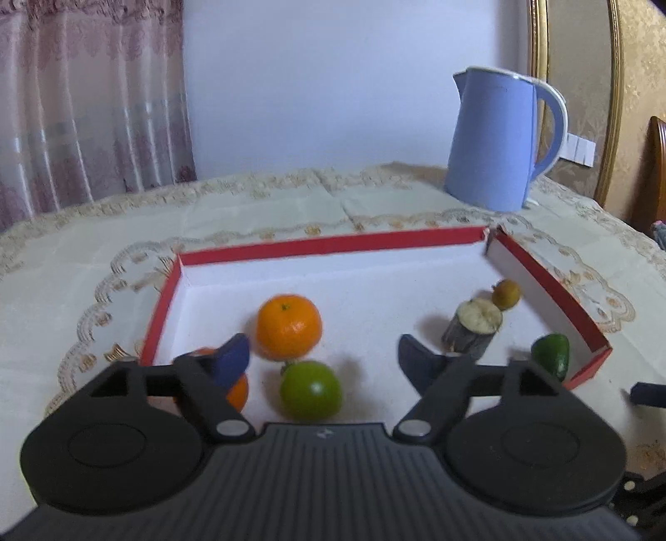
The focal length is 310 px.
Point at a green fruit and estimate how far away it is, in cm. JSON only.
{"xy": [311, 391], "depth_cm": 13.0}
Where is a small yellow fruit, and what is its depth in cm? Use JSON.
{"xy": [507, 294], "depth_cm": 22.5}
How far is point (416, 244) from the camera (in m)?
0.289
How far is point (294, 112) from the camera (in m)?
1.000
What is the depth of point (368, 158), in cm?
105.7
